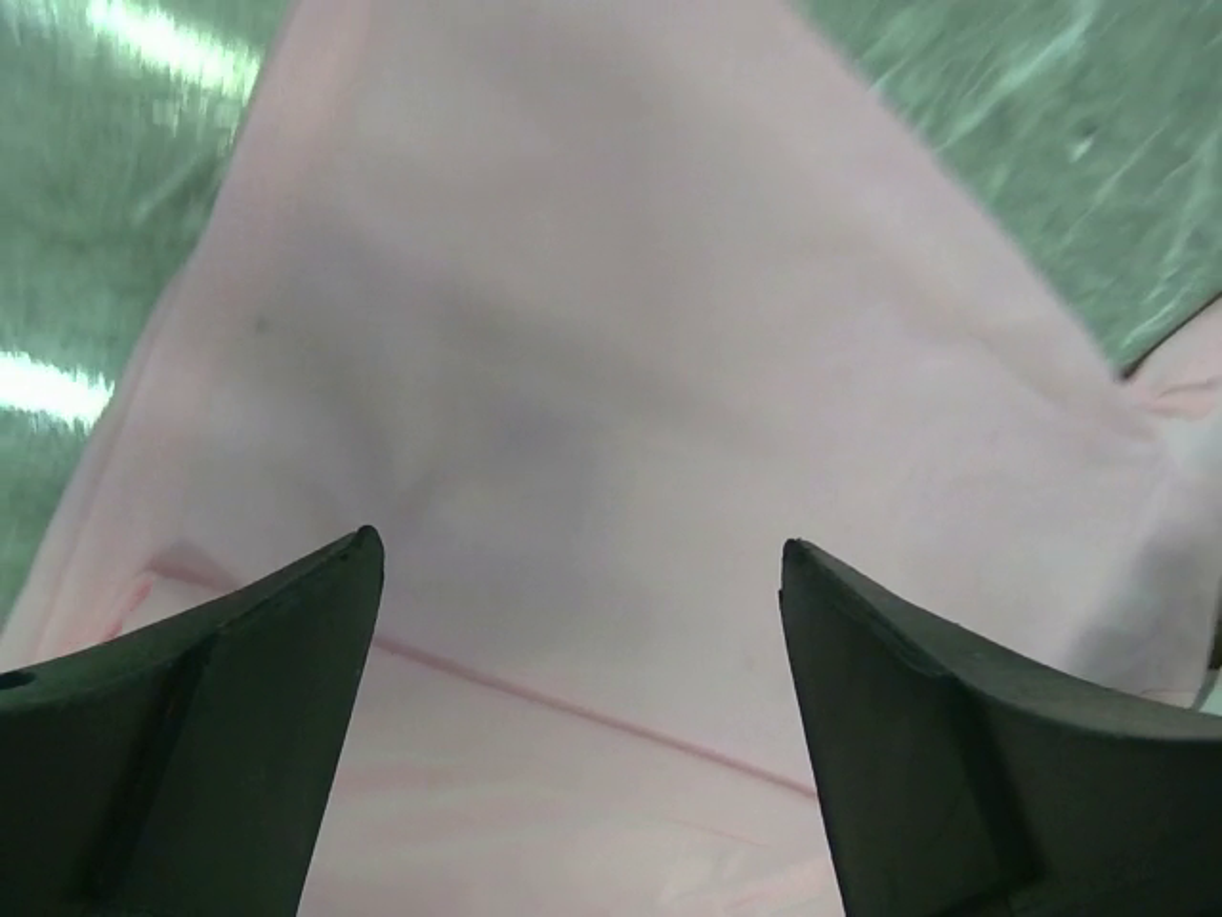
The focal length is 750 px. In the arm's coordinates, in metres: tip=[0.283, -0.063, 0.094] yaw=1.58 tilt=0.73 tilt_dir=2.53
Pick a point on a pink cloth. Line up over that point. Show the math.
Pink cloth: at (587, 297)
Going straight down, the gripper lands at: (458, 443)
Offset right in the image ≈ 0.041 m
Offset up in the image ≈ 0.042 m
Image right, in the arm's axes = (cos(yaw), sin(yaw)) = (cos(1.58), sin(1.58)) = (-0.009, 1.000)
Image up, in the arm's axes = (-sin(yaw), cos(yaw)) = (-1.000, -0.009)
Move = offset right × image right + offset up × image up = 0.041 × (-0.009, 1.000) + 0.042 × (-1.000, -0.009) = (-0.042, 0.041) m
New position = tip + move = (0.283, -0.063) + (-0.042, 0.041) = (0.241, -0.022) m
Length of the move = √((-0.042)² + 0.041²) = 0.059 m
Lined up already (within 0.02 m)? 0.059 ≥ 0.02, so no
